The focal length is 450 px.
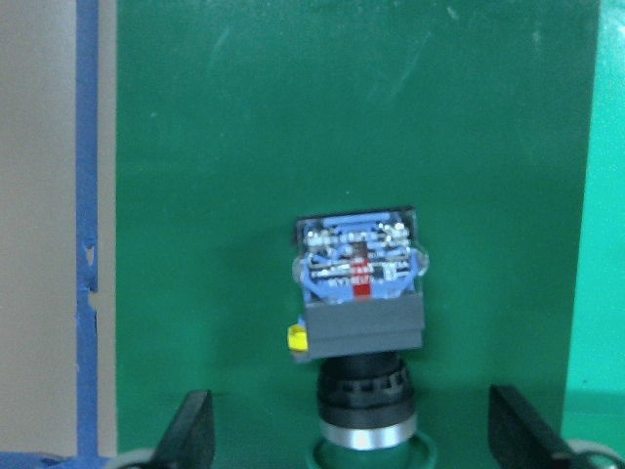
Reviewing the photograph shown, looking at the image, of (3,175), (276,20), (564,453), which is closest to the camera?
(564,453)

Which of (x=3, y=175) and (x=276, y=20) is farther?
(x=3, y=175)

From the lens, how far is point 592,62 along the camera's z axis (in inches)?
5.52

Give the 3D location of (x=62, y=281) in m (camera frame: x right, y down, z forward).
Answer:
(-0.120, 0.023, 0.216)

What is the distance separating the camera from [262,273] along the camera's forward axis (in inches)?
5.65

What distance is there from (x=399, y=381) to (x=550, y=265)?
6.2 centimetres

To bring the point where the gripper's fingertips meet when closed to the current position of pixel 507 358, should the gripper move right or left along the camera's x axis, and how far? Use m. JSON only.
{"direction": "right", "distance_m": 0.052}

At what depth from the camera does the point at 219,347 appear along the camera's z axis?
14.6 cm

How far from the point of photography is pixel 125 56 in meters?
0.136

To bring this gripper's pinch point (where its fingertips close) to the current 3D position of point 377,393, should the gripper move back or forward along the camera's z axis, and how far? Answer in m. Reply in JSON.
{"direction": "back", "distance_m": 0.026}

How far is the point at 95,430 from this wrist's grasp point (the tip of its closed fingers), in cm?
14.1

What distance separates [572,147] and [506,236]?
35mm

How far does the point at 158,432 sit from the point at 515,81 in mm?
159

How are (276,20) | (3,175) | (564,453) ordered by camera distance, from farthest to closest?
(3,175), (276,20), (564,453)

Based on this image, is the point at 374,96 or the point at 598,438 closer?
the point at 374,96

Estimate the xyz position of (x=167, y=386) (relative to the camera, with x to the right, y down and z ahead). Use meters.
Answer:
(-0.047, 0.049, 0.146)

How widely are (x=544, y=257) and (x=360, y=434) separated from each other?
0.263 feet

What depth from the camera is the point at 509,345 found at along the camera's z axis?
0.488ft

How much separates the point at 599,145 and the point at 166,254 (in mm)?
199

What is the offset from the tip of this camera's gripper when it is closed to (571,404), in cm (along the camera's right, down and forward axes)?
(11.7, 2.7, 6.6)

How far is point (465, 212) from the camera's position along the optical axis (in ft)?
0.471

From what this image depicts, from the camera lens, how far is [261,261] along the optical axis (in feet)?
0.470

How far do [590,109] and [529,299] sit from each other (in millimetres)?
63

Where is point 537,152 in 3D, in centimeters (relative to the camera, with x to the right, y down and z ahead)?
(7.0, -2.6, 14.2)

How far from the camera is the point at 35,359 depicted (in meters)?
0.219

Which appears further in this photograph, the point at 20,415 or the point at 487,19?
the point at 20,415

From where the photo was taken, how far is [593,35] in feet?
0.457
